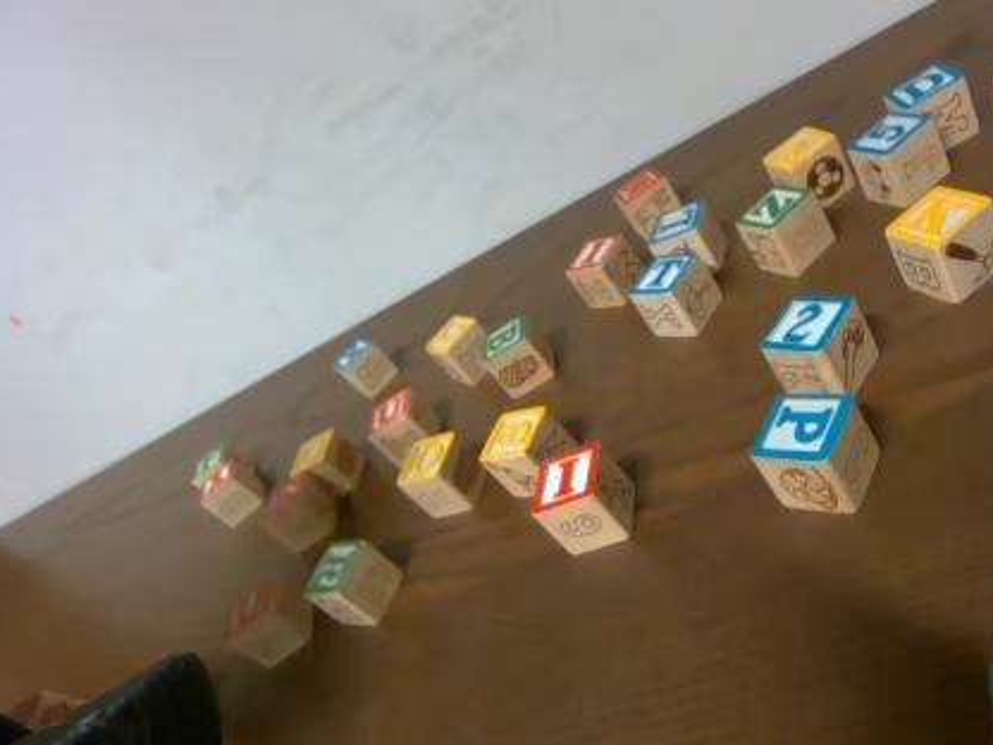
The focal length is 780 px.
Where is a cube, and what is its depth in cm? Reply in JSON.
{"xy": [948, 247], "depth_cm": 29.2}
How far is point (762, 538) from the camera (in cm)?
28.4
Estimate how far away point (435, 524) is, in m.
0.407
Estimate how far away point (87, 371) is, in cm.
74.6
